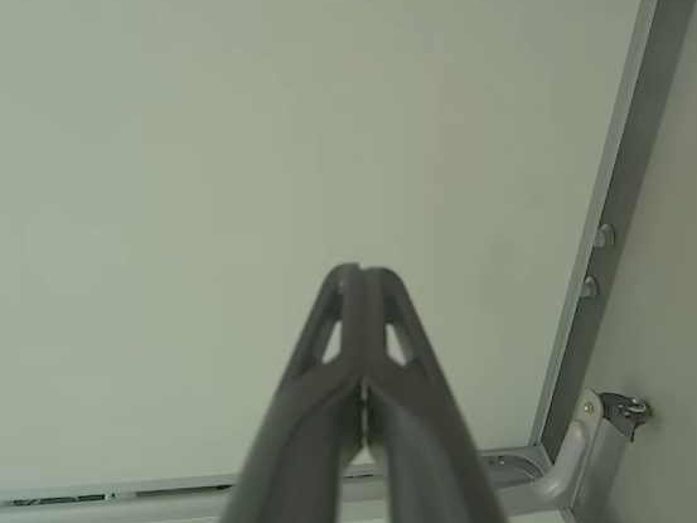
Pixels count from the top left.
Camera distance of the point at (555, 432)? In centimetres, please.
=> About 109.0 cm.
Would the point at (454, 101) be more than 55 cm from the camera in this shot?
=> Yes
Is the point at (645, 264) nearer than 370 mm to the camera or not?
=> No
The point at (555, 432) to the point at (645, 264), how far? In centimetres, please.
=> Looks like 38.0 cm.
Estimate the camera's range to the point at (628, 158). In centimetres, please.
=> It's 86.9 cm away.
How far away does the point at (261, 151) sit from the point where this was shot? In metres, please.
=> 0.755 m, roughly.
